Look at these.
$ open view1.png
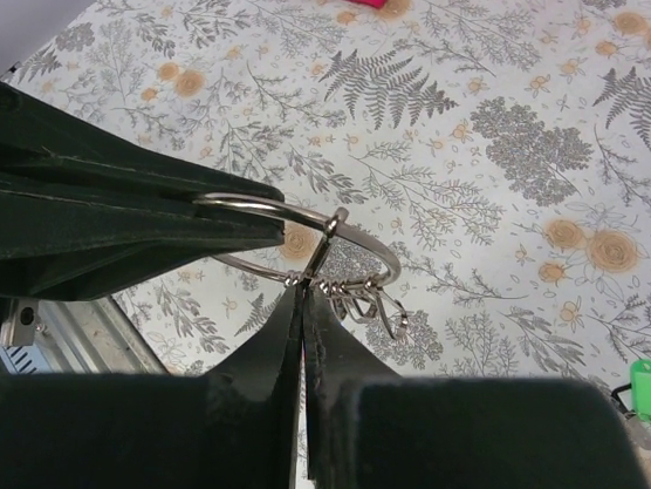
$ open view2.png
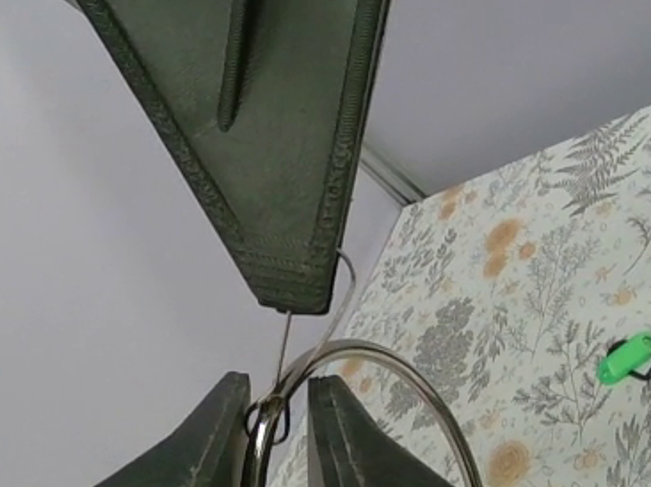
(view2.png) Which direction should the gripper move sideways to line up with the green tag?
right
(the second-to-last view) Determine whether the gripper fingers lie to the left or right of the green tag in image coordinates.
left
